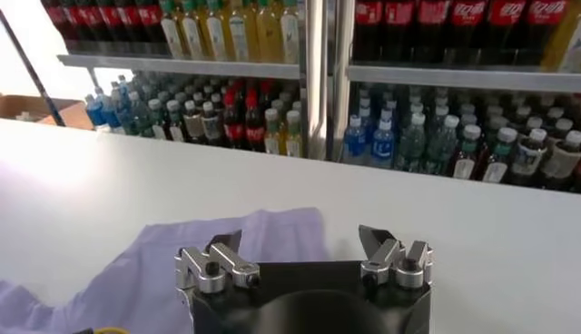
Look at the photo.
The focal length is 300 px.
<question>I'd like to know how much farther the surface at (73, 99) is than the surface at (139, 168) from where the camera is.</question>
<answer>The camera's distance to the surface at (73, 99) is greater than its distance to the surface at (139, 168) by 67.6 inches.</answer>
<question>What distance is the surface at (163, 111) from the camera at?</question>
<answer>From the lens, the surface at (163, 111) is about 41.3 inches away.</answer>
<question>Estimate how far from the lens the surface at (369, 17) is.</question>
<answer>The picture puts the surface at (369, 17) at a depth of 27.0 inches.</answer>
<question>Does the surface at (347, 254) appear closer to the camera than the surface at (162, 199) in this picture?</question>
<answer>yes</answer>
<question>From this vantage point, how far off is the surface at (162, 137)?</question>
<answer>In this image, the depth of the surface at (162, 137) is roughly 41.8 inches.</answer>
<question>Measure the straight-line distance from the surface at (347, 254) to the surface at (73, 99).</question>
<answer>The real-world distance between the surface at (347, 254) and the surface at (73, 99) is approximately 96.4 inches.</answer>
